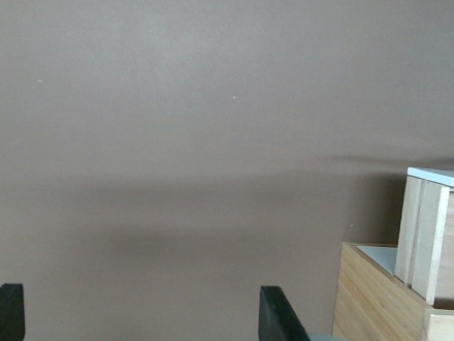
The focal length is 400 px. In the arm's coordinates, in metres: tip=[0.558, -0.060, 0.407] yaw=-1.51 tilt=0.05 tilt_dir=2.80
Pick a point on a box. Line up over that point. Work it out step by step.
Box: pixel (446, 256)
Going straight down, the gripper lands at: (166, 148)
Gap right in the picture ≈ 0.318 m
Gap up in the picture ≈ -0.108 m
Picture right, in the arm's axes = (cos(yaw), sin(yaw)) = (cos(-1.51), sin(-1.51)) = (0.061, -0.998)
Picture up, in the arm's axes = (-sin(yaw), cos(yaw)) = (0.998, 0.061)
Move = gap right × picture right + gap up × picture up = 0.318 × (0.061, -0.998) + (-0.108) × (0.998, 0.061) = (-0.088, -0.324) m
Goal = tip + move = (0.558, -0.060) + (-0.088, -0.324) = (0.470, -0.384) m
Length of the move = √((-0.088)² + (-0.324)²) = 0.336 m
Already lined up (within 0.02 m)? 0.336 ≥ 0.02, so no
